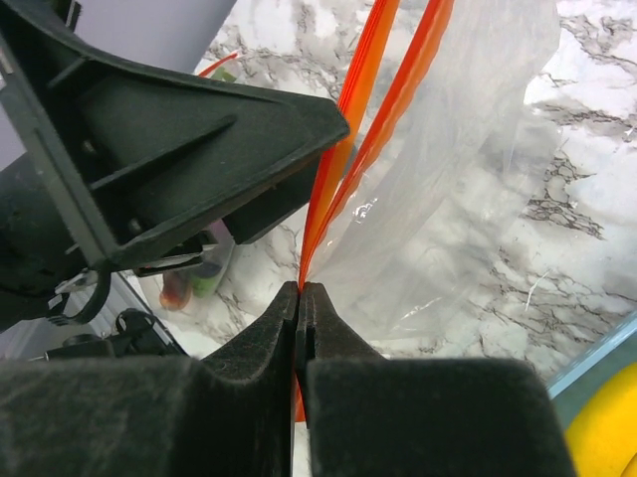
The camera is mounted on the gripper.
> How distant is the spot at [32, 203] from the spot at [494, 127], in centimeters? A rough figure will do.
Roughly 38 centimeters
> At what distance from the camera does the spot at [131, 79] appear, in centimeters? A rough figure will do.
Roughly 13 centimeters
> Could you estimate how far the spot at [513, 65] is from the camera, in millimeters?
Roughly 382 millimeters
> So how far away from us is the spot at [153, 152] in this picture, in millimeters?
Roughly 129 millimeters
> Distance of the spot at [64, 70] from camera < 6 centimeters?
No
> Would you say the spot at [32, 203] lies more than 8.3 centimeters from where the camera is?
Yes
